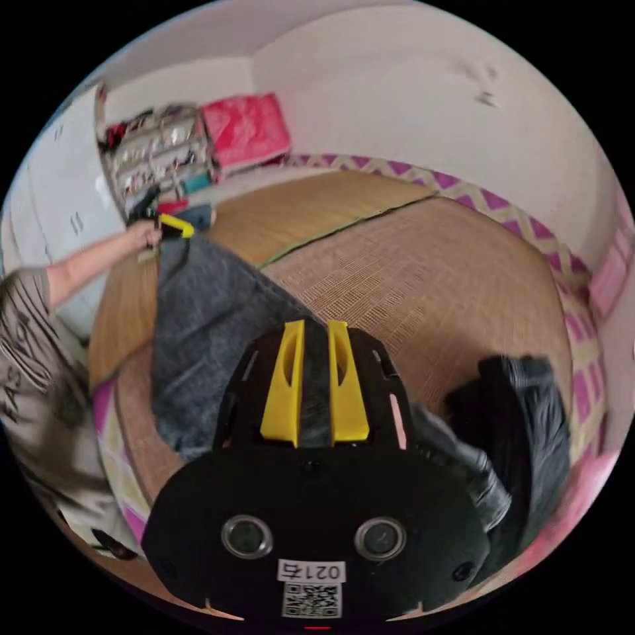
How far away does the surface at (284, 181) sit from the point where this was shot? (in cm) 139 cm
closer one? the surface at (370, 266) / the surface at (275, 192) The surface at (370, 266)
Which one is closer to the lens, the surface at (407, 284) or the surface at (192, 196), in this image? The surface at (407, 284)
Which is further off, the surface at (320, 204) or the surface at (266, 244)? The surface at (320, 204)
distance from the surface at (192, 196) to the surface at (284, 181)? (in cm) 139 cm
